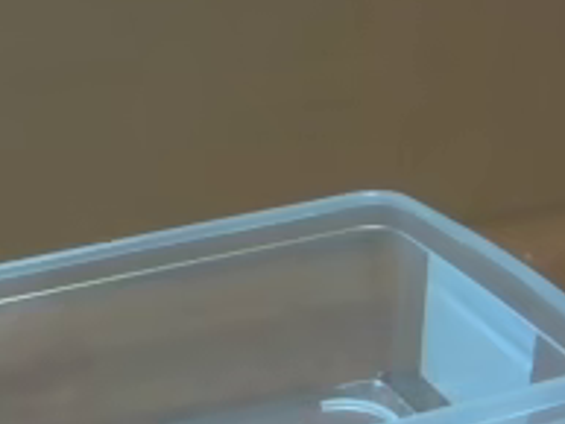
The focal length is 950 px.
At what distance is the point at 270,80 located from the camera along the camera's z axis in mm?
608

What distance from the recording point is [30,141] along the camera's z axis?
1.896ft

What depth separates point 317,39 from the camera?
60.8 cm

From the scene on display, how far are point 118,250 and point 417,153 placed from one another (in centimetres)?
28.1

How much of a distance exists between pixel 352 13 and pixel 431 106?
0.270 ft

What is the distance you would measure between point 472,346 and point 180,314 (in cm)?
12.9

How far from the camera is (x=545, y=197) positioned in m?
0.69

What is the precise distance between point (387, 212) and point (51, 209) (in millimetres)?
241

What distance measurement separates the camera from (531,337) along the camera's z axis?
1.206 ft

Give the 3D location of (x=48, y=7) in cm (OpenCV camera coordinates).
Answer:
(-13.8, -12.0, 55.5)

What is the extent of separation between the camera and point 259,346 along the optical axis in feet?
1.51

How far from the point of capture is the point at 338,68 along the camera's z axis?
0.62 m

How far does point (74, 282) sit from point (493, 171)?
1.123ft

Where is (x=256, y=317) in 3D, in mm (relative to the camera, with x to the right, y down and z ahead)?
(-14, 50, 453)

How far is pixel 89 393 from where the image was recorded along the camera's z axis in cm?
44.1

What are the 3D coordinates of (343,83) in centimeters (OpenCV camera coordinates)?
(3.5, -7.9, 62.1)

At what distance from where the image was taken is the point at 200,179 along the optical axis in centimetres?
61.6
